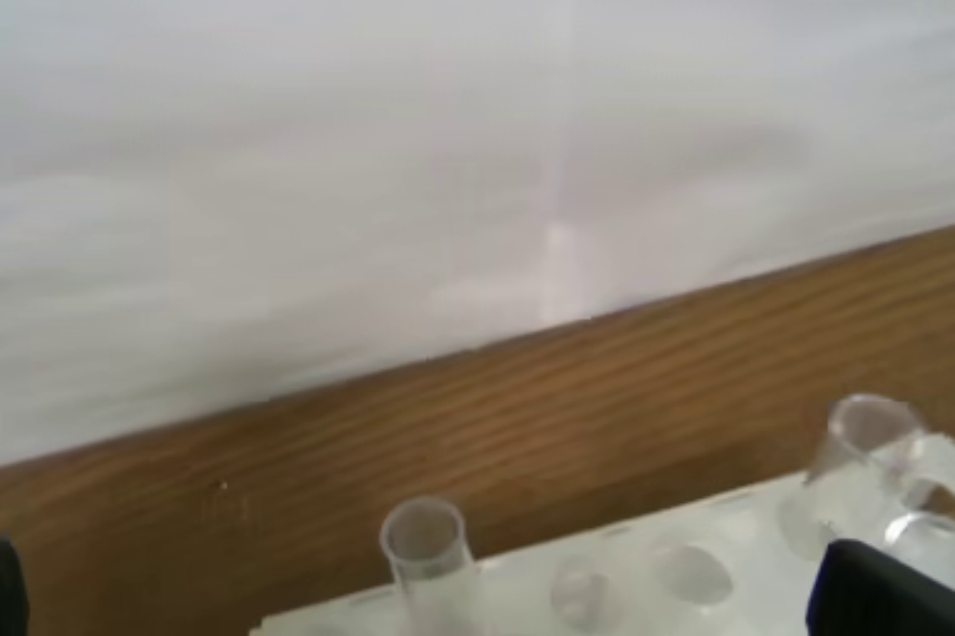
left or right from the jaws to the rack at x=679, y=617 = right
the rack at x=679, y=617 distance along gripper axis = 6.3 centimetres
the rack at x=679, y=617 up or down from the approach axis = down
